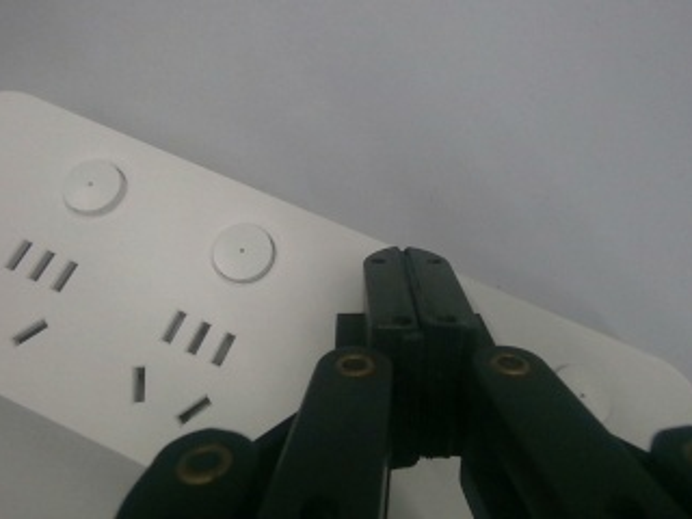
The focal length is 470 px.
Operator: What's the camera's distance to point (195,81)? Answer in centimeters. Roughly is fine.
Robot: 17 cm
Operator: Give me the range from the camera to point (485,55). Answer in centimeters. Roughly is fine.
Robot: 17 cm
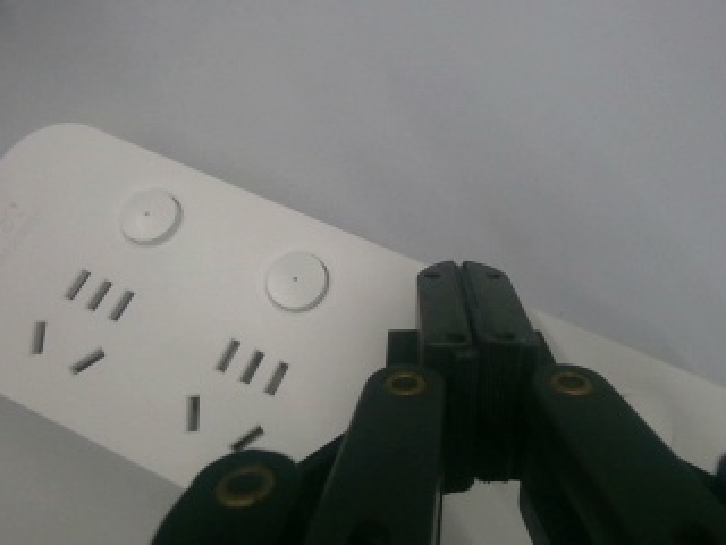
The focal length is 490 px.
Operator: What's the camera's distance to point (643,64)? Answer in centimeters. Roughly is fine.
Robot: 17 cm
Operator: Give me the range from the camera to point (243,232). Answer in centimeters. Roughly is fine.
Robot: 13 cm
